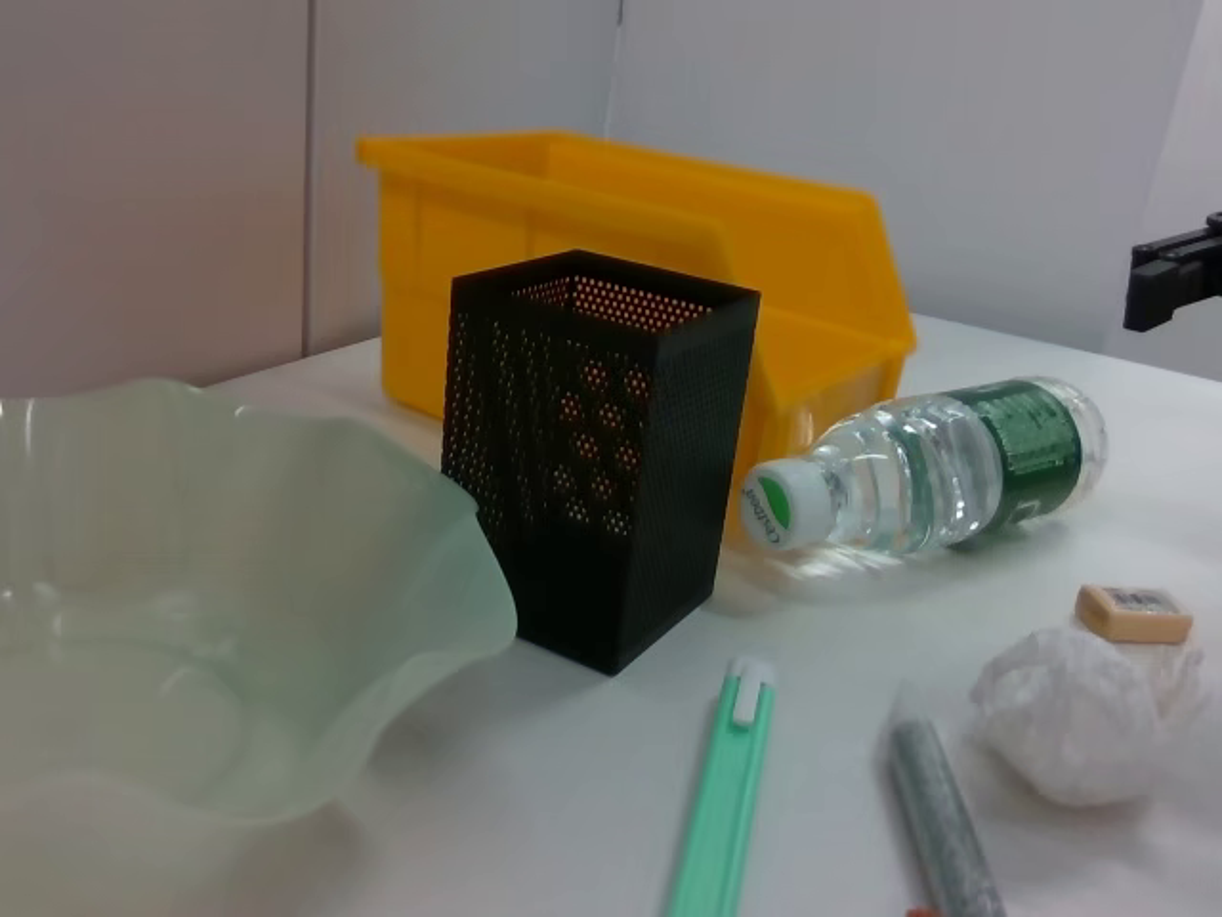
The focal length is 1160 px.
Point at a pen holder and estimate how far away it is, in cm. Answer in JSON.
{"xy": [596, 381], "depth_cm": 32.5}
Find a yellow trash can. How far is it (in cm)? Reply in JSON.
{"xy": [499, 199], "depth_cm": 46.4}
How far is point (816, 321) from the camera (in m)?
0.534
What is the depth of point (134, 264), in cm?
49.2
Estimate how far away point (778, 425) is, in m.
0.422
